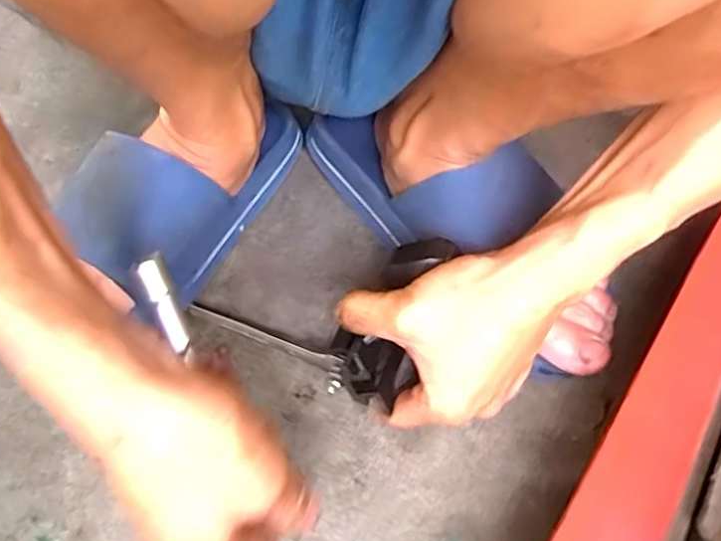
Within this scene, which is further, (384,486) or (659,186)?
(384,486)

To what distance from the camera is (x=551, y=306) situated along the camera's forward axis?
0.32 metres

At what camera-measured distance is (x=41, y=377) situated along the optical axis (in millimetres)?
193

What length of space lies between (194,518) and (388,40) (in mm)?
247

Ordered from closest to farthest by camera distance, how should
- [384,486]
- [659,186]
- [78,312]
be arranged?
1. [78,312]
2. [659,186]
3. [384,486]

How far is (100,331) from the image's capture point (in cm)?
19.8

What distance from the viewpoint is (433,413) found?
32.4 cm

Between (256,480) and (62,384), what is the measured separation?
0.08m

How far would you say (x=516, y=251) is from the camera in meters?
0.32

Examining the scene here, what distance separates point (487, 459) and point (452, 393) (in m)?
0.08

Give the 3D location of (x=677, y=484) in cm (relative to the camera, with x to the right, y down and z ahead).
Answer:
(15.1, 10.4, 30.5)

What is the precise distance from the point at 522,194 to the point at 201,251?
0.711 ft

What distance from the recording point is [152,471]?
7.99 inches

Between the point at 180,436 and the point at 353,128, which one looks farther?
the point at 353,128

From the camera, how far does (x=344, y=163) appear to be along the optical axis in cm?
46.2

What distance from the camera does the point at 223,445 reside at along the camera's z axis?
0.21m

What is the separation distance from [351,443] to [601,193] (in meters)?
0.20

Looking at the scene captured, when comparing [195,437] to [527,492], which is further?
[527,492]

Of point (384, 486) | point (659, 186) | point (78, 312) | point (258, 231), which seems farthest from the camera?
point (258, 231)

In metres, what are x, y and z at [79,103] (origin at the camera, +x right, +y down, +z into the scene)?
(-0.263, -0.157, 0.505)

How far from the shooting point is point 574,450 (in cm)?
37.9

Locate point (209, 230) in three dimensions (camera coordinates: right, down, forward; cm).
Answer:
(-10.8, -2.9, 39.6)

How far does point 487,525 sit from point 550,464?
57mm
